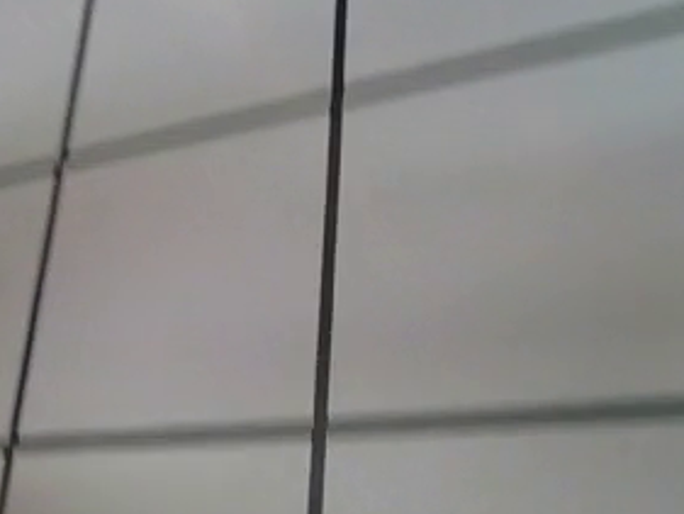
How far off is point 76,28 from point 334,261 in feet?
0.510

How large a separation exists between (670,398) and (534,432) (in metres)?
0.029

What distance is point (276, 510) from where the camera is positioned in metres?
0.237

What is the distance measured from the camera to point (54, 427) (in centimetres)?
27.3

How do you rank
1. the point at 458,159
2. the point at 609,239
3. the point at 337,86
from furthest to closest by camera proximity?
the point at 337,86 > the point at 458,159 > the point at 609,239

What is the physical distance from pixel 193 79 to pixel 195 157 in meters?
0.031

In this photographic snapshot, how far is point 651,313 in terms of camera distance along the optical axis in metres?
0.228

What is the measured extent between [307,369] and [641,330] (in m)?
0.079

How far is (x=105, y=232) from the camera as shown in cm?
30.0

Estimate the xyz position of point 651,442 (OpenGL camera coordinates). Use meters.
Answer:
(0.064, -0.039, -0.215)

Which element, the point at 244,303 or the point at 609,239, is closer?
the point at 609,239

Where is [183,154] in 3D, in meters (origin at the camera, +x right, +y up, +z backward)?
(-0.050, 0.032, -0.302)

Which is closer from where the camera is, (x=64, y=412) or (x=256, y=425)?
(x=256, y=425)

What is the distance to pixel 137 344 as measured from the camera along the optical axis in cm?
27.6

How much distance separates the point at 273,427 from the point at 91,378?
0.063 meters

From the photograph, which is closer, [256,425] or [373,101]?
[256,425]

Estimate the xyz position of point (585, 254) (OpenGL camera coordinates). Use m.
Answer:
(0.056, 0.000, -0.239)

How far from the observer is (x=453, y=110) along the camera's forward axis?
0.891ft

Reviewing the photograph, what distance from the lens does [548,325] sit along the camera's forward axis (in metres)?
0.235

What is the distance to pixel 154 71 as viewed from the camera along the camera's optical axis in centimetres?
32.4

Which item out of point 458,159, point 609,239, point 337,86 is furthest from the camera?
point 337,86

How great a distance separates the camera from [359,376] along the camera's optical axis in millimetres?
246

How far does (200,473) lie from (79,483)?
0.039 meters
